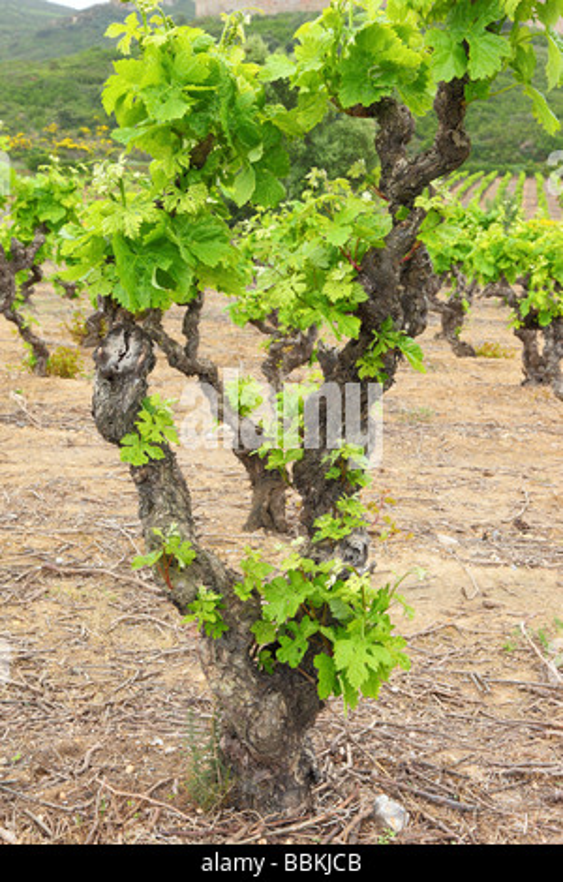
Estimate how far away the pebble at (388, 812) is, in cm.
259.8
